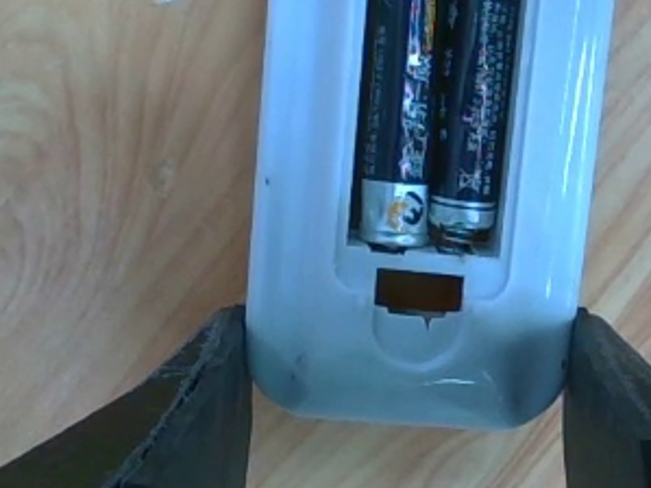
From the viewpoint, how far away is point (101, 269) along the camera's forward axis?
152 millimetres

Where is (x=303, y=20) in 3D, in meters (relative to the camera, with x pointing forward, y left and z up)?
(0.126, 0.003, 0.030)

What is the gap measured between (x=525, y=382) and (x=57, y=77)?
3.27 inches

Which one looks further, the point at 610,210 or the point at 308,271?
the point at 610,210

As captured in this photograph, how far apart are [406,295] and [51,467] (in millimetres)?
59

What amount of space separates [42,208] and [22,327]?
0.019 m

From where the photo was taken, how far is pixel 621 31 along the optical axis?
149 millimetres

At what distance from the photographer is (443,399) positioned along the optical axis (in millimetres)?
135

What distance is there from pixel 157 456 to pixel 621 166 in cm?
9.6

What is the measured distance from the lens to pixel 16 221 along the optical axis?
0.150m

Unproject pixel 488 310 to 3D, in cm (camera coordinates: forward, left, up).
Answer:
(13.2, -2.3, -0.9)

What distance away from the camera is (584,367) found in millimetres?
128

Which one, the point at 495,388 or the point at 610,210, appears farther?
the point at 610,210

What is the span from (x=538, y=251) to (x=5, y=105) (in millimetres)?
82

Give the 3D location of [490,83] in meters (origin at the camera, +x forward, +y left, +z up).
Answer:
(0.127, -0.023, 0.022)

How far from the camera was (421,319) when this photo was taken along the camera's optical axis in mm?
133

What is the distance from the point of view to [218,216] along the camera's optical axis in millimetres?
151

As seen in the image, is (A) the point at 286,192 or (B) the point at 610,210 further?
(B) the point at 610,210

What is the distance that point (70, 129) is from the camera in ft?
0.483

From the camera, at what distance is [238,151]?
0.490 ft

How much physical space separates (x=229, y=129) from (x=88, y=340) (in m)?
0.041
